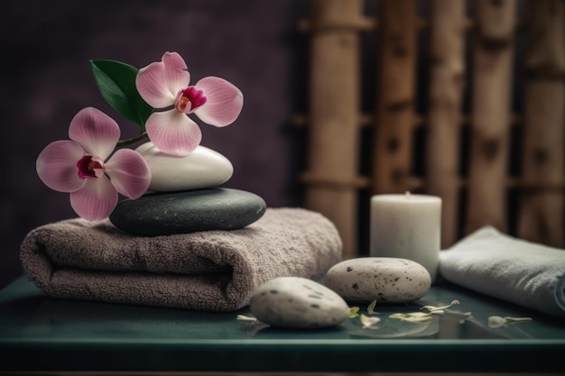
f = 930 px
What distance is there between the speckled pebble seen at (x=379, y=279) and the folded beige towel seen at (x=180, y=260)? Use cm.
13.8
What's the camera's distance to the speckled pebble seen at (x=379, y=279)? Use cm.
64.0
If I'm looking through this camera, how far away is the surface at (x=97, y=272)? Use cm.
66.1
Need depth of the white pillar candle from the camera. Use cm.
72.6
